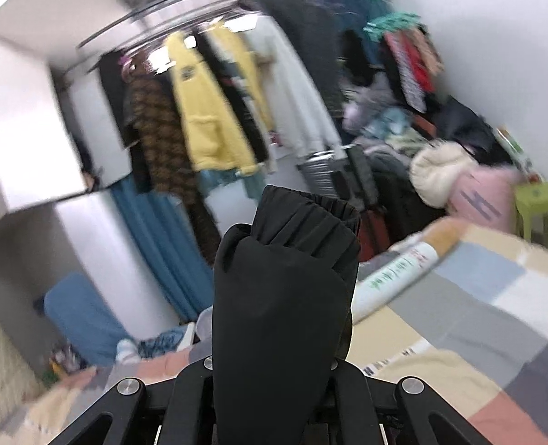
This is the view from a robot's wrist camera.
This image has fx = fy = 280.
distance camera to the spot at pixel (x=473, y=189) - 117.7 cm
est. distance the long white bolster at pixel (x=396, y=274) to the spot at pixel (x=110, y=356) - 118.9 cm
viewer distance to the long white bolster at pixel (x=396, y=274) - 64.5 cm
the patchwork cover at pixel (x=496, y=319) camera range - 41.0 cm
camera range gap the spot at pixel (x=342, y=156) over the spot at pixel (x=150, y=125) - 15.5 cm
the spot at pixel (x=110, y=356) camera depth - 98.9 cm
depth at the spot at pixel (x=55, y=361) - 98.4 cm
